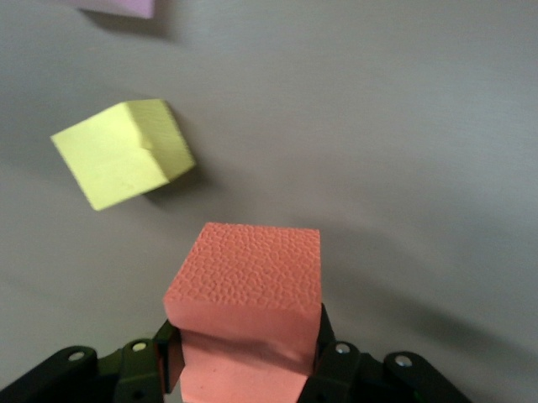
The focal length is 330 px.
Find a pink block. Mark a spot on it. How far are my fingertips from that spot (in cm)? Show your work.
Where the fingertips would meet: at (251, 328), depth ≈ 16.4 cm
Pink block: at (244, 295), depth ≈ 12.0 cm
Forward = object depth − fingertip depth = 12.0 − 16.4 = -4.4 cm
Right of the fingertips ≈ 0.0 cm
Down from the fingertips ≈ -2.9 cm
Straight-line distance = √(forward² + right² + down²) = √((-4.4)² + 0.0² + (-2.9)²) = 5.3 cm
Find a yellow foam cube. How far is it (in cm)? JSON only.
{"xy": [126, 151], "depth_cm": 22.1}
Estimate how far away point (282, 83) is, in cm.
25.0
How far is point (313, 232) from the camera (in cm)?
15.7
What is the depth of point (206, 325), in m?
0.12
